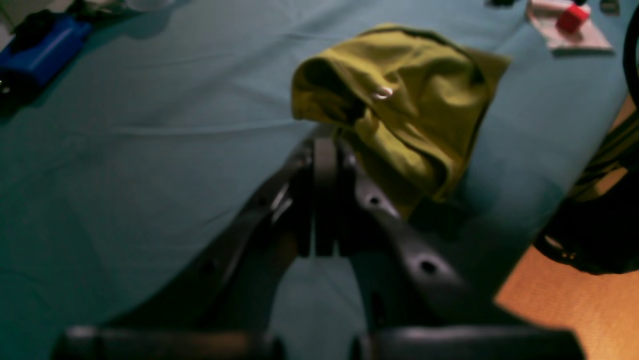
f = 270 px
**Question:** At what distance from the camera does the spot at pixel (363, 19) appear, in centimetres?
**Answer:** 39.7

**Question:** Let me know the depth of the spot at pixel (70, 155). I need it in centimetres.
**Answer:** 30.4

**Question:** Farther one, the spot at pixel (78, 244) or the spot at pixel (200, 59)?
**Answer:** spot at pixel (200, 59)

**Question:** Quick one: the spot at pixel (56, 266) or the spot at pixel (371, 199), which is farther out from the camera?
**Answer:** spot at pixel (56, 266)

